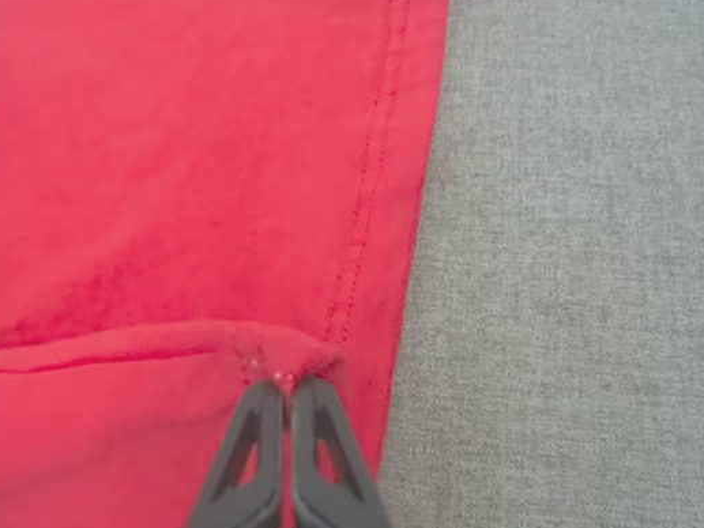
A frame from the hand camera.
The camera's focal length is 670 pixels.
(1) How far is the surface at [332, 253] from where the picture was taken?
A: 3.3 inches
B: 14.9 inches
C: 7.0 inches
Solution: C: 7.0 inches
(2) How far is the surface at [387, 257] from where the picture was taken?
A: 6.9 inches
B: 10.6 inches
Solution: A: 6.9 inches
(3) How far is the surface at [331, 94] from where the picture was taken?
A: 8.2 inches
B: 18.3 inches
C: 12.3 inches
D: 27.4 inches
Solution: A: 8.2 inches
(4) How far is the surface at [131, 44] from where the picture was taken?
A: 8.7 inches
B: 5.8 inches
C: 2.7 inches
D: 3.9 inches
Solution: A: 8.7 inches
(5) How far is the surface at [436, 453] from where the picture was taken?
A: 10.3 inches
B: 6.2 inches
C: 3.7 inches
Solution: B: 6.2 inches
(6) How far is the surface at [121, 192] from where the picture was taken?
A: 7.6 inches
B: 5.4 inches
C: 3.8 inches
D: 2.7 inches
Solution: A: 7.6 inches
